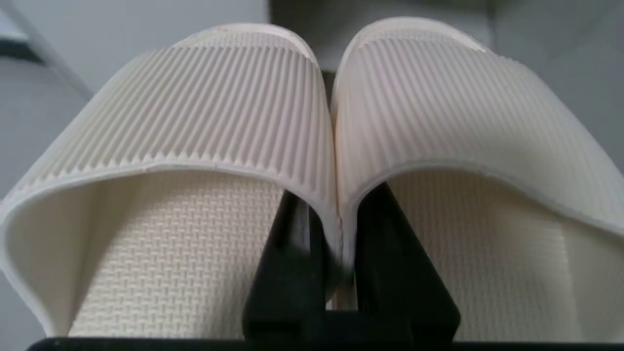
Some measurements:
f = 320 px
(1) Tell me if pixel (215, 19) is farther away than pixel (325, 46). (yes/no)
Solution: no
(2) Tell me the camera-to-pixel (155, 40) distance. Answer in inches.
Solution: 14.0 inches
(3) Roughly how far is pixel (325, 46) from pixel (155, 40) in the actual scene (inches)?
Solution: 8.6 inches
